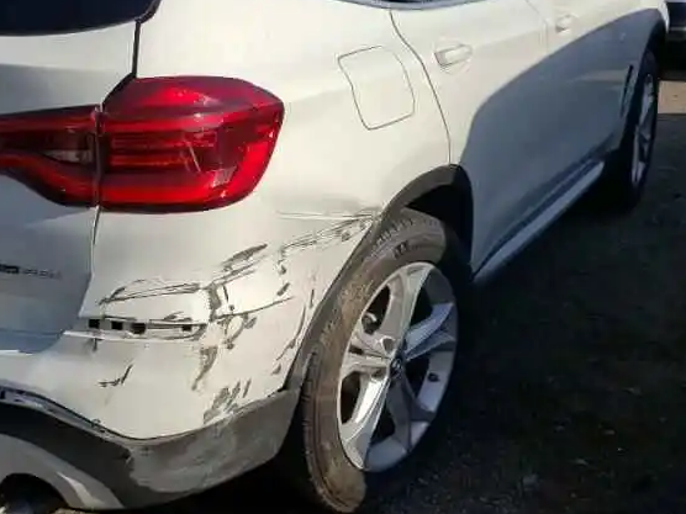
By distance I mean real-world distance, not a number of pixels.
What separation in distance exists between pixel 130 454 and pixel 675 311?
9.21 ft

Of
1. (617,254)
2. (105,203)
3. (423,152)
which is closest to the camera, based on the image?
(105,203)

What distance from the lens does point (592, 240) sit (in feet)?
17.8

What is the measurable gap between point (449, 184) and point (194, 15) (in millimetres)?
1134

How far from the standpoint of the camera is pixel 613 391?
4.06 metres

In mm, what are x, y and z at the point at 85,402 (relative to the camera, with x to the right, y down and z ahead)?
(-517, 292, 2411)

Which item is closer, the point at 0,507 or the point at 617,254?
the point at 0,507

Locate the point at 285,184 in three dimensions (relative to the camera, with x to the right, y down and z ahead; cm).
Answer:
(-12, -16, 258)

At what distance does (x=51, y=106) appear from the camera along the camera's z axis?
2314mm

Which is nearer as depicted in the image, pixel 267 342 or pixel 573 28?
pixel 267 342

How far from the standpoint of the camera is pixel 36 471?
2.48 meters

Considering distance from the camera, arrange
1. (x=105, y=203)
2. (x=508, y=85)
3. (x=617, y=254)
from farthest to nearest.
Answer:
(x=617, y=254) → (x=508, y=85) → (x=105, y=203)

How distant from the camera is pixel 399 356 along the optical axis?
10.9 feet

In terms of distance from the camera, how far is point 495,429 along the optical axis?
3790 millimetres

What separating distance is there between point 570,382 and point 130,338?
2.08 metres

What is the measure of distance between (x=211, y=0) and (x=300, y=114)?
31 cm

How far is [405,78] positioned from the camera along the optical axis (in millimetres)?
3060

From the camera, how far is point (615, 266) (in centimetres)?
513

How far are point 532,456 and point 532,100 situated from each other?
1131 mm

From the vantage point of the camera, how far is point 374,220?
294 centimetres

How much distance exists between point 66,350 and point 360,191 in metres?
0.82

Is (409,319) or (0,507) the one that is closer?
(0,507)

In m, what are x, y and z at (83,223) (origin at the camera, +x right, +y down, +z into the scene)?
(-0.52, -0.07, 2.36)
